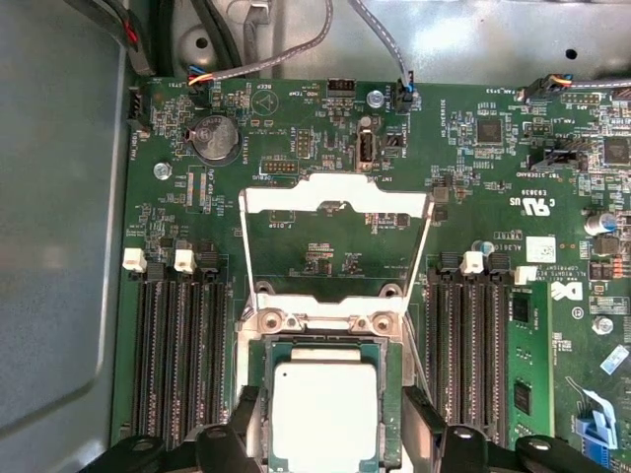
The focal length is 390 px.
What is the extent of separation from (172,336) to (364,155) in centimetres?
11.2

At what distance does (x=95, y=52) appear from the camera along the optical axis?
0.499 feet

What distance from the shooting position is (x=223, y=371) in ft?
0.54

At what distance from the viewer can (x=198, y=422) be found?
163mm

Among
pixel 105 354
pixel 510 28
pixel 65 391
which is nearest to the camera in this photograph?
pixel 65 391

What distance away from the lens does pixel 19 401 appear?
0.12m

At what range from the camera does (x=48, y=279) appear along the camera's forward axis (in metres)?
0.13

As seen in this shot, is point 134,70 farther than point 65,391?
Yes

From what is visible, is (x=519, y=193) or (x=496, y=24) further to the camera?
(x=496, y=24)

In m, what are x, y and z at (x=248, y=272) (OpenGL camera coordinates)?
(-0.029, -0.014, -0.168)

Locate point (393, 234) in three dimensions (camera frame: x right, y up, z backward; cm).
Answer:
(3.4, 0.3, -17.2)

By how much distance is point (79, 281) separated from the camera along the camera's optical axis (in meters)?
0.15

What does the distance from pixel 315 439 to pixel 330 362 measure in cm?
3.2

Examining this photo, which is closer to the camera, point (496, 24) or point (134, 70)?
point (134, 70)

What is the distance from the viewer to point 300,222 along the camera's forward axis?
0.566ft

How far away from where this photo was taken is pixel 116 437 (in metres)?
0.16

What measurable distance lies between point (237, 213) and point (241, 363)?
2.54 inches

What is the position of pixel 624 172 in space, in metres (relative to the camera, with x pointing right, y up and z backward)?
(0.140, 0.031, -0.175)

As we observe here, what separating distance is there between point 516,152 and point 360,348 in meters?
0.11

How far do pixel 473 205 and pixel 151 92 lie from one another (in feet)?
0.51

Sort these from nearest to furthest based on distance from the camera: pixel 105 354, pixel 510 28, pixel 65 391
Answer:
1. pixel 65 391
2. pixel 105 354
3. pixel 510 28

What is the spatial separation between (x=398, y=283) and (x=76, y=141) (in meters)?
0.14

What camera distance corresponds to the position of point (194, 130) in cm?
17.0
